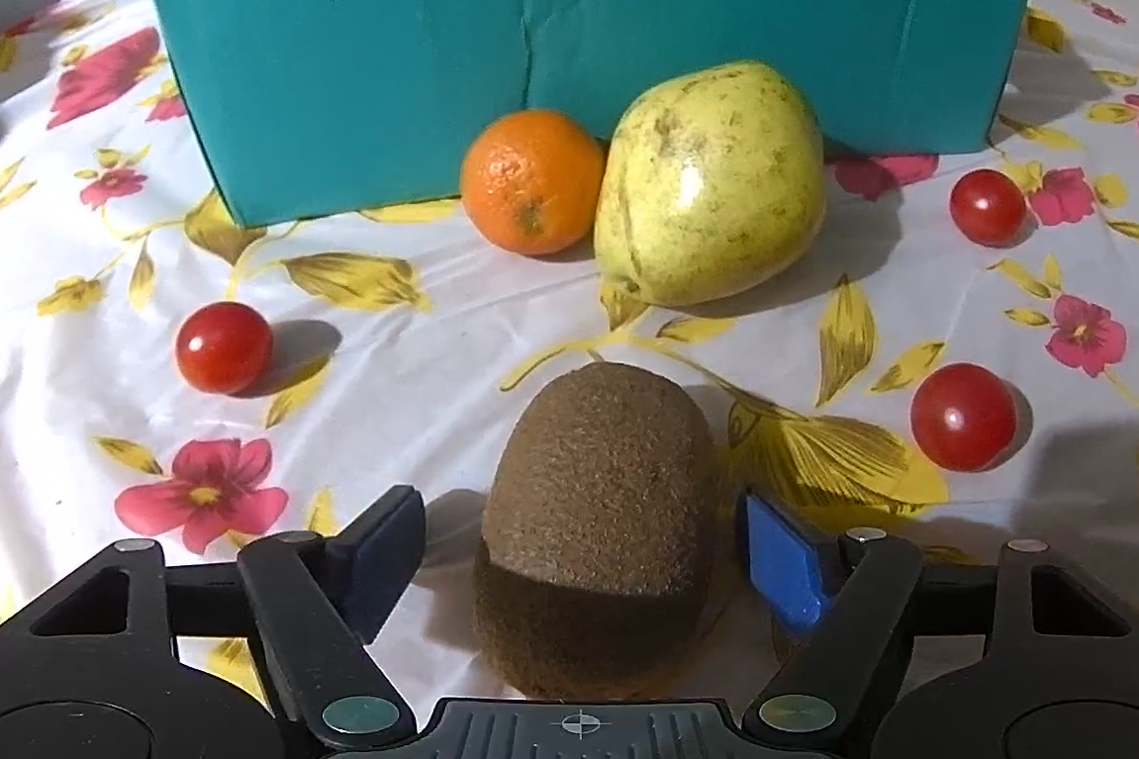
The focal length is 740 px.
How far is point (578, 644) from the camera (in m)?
0.113
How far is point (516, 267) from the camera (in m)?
0.217
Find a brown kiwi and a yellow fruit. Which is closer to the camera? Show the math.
Brown kiwi: at (601, 518), depth ~ 12.4 cm
Yellow fruit: at (711, 201), depth ~ 17.1 cm
Compare the depths: 12.4 < 17.1
Closer: brown kiwi
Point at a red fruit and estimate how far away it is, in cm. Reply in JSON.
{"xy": [985, 201], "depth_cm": 21.2}
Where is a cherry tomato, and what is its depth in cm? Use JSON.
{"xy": [963, 411], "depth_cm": 15.9}
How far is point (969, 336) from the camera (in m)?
0.195
